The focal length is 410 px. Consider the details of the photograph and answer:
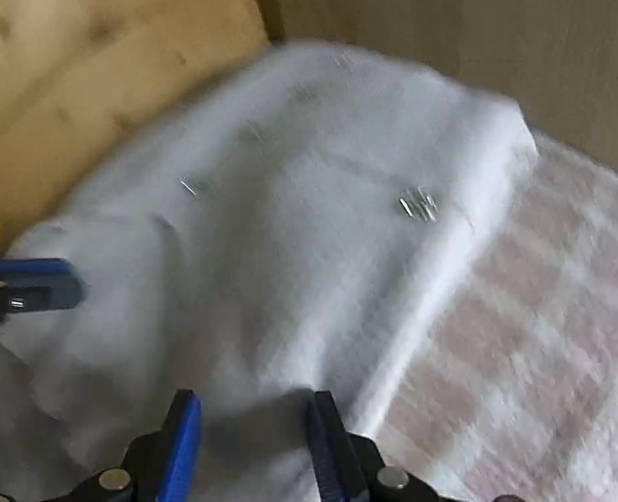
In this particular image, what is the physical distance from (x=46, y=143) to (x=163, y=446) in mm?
316

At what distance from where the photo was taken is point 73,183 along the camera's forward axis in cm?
32.2

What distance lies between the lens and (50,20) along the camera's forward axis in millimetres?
243

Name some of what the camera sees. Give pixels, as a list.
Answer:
- checked bed cover (615, 385)

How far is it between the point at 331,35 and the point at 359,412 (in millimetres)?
319

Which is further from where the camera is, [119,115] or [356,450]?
[119,115]

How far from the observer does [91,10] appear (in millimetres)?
262

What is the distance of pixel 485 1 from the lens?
21.0 centimetres

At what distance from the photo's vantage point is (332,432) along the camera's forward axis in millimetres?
91

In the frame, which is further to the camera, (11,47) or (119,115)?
(119,115)

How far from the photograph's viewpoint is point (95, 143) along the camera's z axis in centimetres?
32.1

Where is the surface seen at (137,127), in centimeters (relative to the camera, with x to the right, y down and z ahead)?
(-15.5, -11.8, 34.3)

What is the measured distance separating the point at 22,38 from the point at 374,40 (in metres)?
0.284

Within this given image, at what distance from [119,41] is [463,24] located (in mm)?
273

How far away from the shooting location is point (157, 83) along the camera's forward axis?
1.101ft

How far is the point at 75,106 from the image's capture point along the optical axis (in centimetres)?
29.4

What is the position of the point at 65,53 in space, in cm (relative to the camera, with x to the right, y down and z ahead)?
(-19.2, -17.2, 26.6)

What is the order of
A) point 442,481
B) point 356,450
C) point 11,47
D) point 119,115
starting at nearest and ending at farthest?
point 356,450
point 442,481
point 11,47
point 119,115
